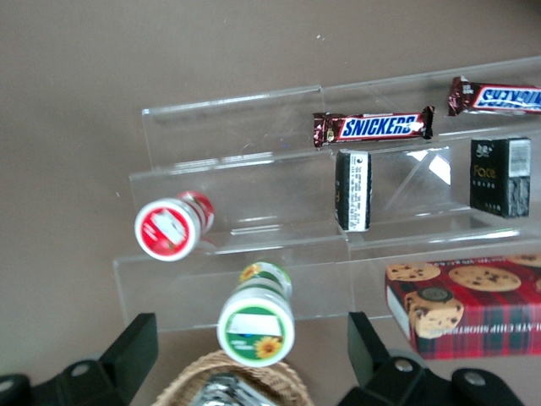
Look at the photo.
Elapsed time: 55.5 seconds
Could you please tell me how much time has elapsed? 55.5 seconds
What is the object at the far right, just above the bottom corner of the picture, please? A red tartan box of cookies
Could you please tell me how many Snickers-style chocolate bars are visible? There are two chocolate bars visible.
Estimate the straight-line distance from the gripper tips to the green gum at (255, 325). Round it. approx 8 cm
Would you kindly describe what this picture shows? A clear tiered stand holds snacks, small black boxes and round white containers, with a woven basket and black gripper fingers at the bottom edge.
